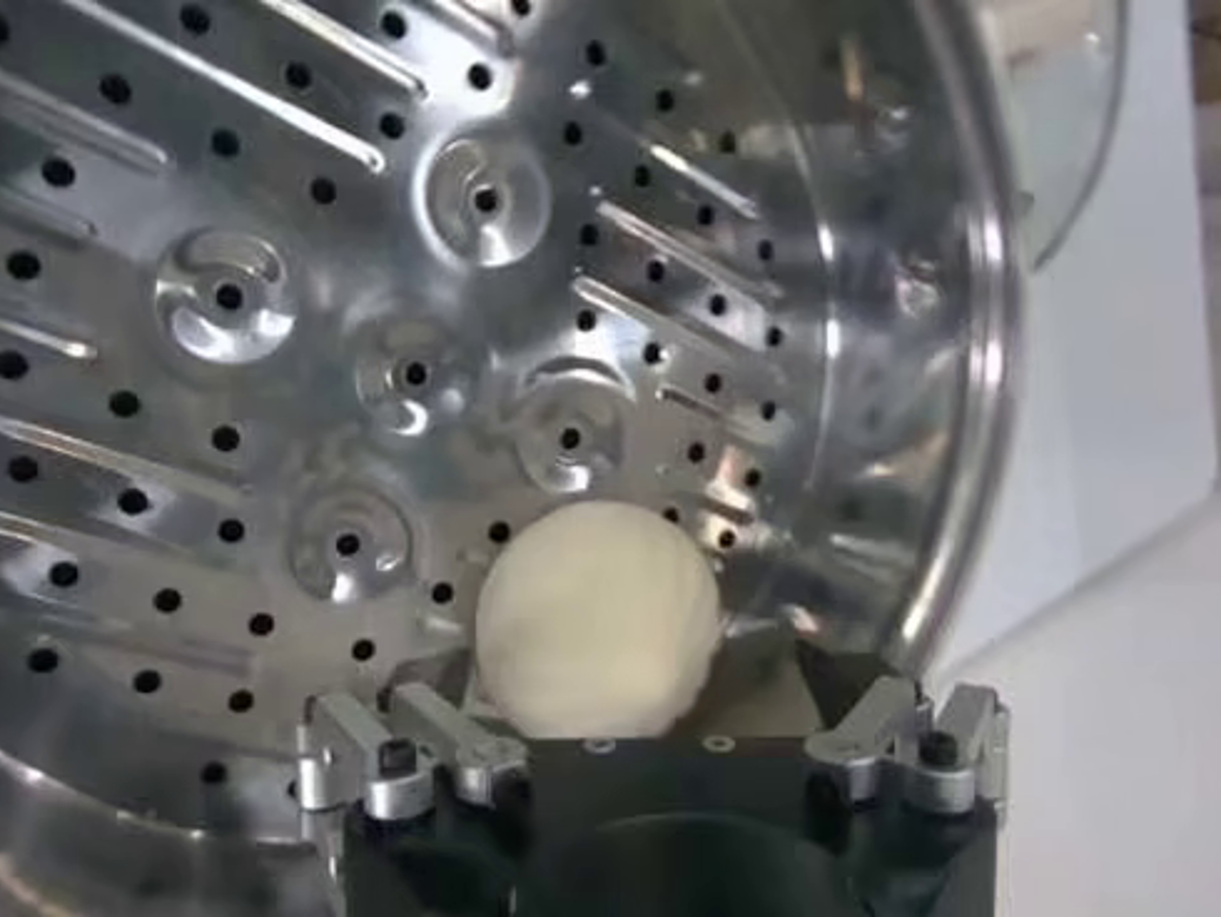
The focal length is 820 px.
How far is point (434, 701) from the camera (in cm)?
18.0
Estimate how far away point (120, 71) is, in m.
0.19
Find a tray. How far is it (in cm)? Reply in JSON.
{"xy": [175, 377], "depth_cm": 20.7}
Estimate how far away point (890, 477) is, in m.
0.25
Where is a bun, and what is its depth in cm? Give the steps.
Location: (596, 624)
Opposite edges: (477, 620), (721, 620)
Apparent span = 721 - 477 = 244 px
Actual span ≈ 7.5 cm
Distance from the camera = focal length × actual span / apparent span = 820 × 7.5 / 244 = 25.2 cm
